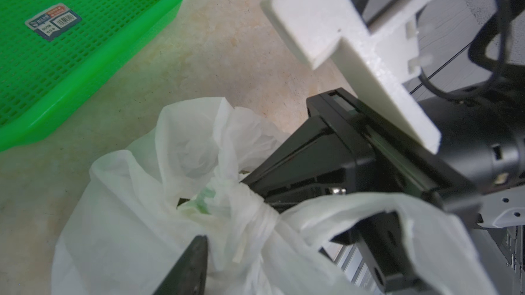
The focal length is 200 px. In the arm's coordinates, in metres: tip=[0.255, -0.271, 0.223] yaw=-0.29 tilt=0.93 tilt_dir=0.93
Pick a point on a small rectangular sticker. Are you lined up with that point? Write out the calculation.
Small rectangular sticker: pixel (52, 21)
Where the gripper would land if it went straight down: (249, 240)
Error right in the picture ~ -0.205 m
Error up in the picture ~ 0.240 m
Picture right, in the arm's axes = (cos(yaw), sin(yaw)) = (cos(-0.29), sin(-0.29)) = (0.958, -0.286)
Picture up, in the arm's axes = (-sin(yaw), cos(yaw)) = (0.286, 0.958)
Move = error right * picture right + error up * picture up = -0.205 * (0.958, -0.286) + 0.240 * (0.286, 0.958) = (-0.128, 0.289) m
Target = tip + move = (0.255, -0.271) + (-0.128, 0.289) = (0.127, 0.018) m
Distance to move = sqrt((-0.128)**2 + 0.289**2) = 0.316 m
Lined up (within 0.02 m)? 0.316 >= 0.02, so no
